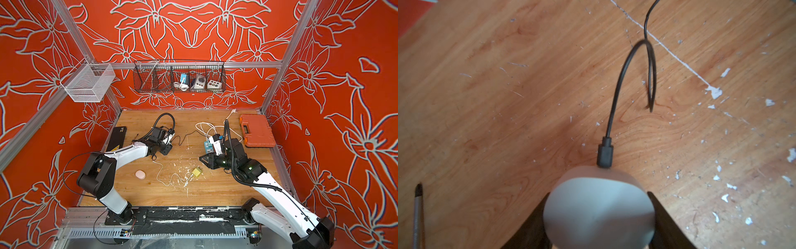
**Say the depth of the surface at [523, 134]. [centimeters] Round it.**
17 centimetres.

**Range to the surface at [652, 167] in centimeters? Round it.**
Looks like 14 centimetres.

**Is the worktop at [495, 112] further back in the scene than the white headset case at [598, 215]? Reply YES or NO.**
YES

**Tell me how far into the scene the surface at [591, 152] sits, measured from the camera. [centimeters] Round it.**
The surface at [591, 152] sits about 15 centimetres away.

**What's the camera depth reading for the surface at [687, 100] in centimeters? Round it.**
That's 14 centimetres.

